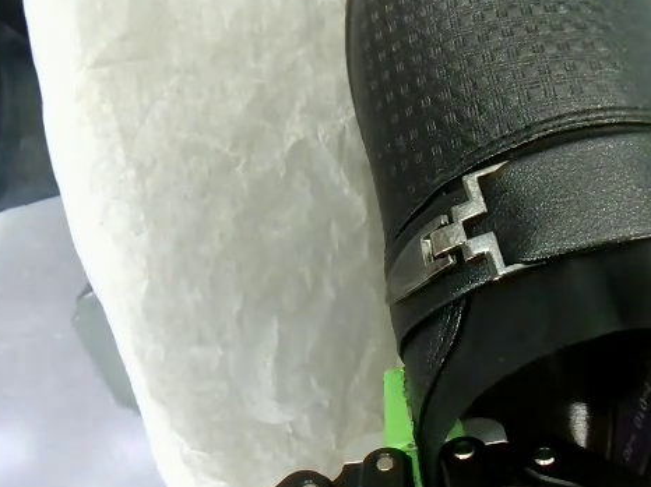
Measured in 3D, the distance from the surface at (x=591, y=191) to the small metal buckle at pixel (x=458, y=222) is 3 cm.
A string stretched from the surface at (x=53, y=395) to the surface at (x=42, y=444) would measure 25 cm.
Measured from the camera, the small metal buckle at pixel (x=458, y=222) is 10 cm away.
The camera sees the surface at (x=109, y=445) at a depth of 139 cm.
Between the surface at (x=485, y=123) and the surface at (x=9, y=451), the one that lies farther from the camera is the surface at (x=9, y=451).
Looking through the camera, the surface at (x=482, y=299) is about 10 cm away.
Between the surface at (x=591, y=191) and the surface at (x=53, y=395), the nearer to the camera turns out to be the surface at (x=591, y=191).
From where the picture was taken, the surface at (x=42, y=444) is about 142 cm away.
